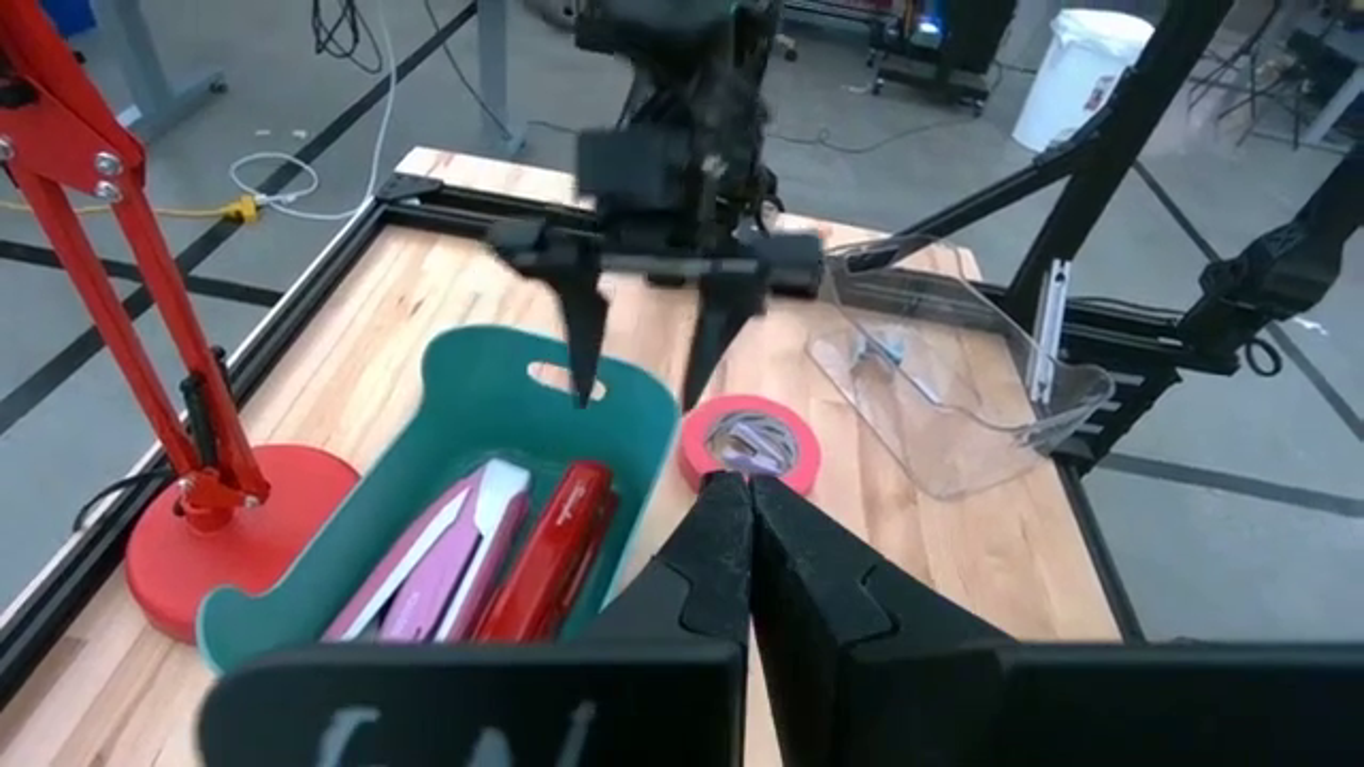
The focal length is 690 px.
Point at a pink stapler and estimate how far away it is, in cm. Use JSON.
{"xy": [429, 582], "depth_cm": 43.6}
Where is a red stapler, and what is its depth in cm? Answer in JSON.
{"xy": [533, 599], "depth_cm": 42.1}
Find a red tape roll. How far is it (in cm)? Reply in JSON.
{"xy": [727, 408], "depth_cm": 61.4}
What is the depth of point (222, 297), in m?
1.88
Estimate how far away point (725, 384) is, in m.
0.67
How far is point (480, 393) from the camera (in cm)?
51.7
